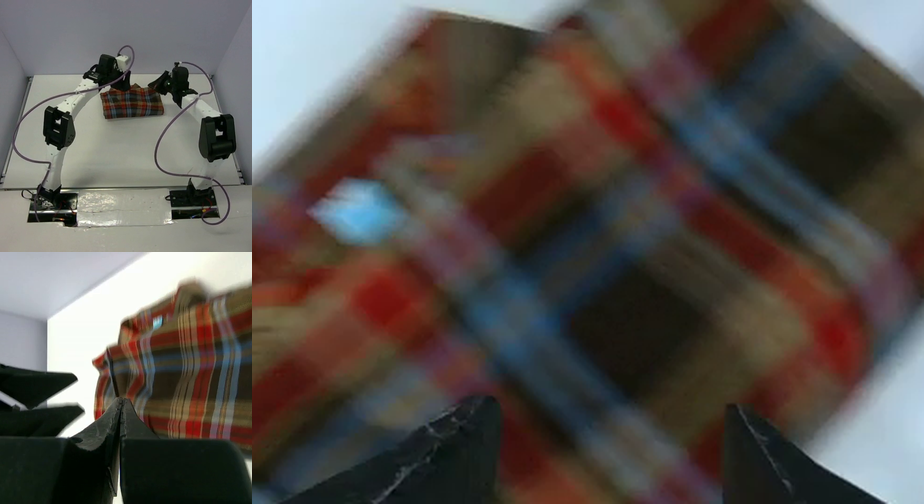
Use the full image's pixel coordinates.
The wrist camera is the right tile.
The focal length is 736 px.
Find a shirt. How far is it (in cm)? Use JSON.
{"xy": [635, 254], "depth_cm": 27.3}
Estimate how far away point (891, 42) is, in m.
0.342
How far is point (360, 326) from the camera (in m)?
0.245
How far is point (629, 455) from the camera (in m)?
0.258
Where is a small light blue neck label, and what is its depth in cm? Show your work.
Position in the image: (359, 213)
Edges: (335, 237), (385, 187)
Size in the image = √((385 - 335)² + (237 - 187)²) = 71 px
True size ≈ 2.7 cm
Distance from the camera = focal length × true size / size in the image = 736 × 2.7 / 71 = 28.0 cm
